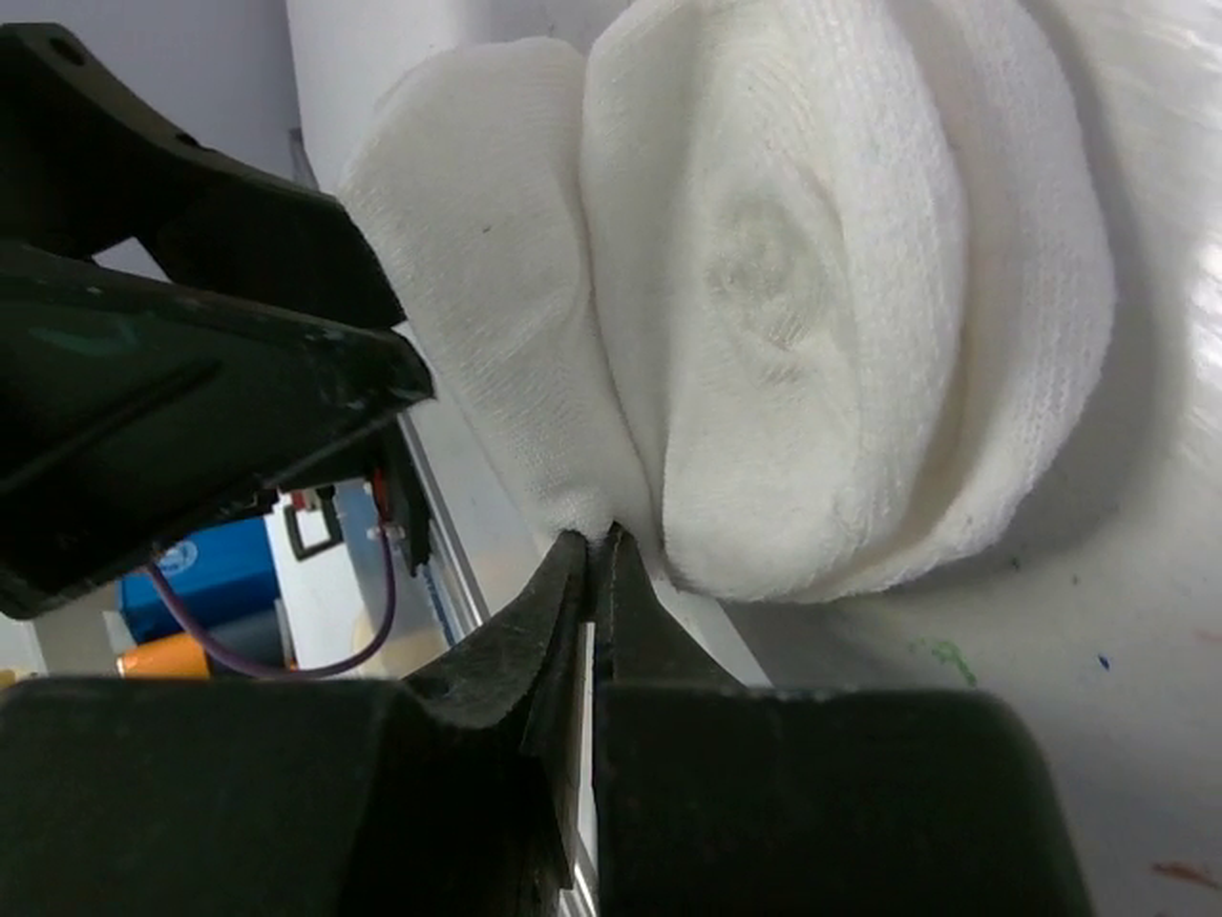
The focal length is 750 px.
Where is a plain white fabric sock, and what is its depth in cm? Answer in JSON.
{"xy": [461, 191], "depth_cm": 11.6}
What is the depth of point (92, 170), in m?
0.182
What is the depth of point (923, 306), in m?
0.070
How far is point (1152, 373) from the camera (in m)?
0.066
